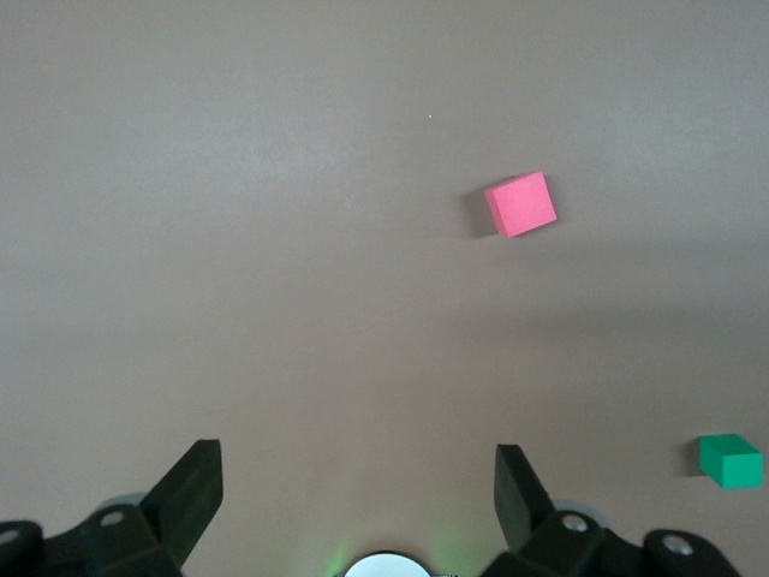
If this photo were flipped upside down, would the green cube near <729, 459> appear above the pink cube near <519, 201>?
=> yes
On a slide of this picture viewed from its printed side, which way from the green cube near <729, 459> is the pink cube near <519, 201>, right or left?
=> left
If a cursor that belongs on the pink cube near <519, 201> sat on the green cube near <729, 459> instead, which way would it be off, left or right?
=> right
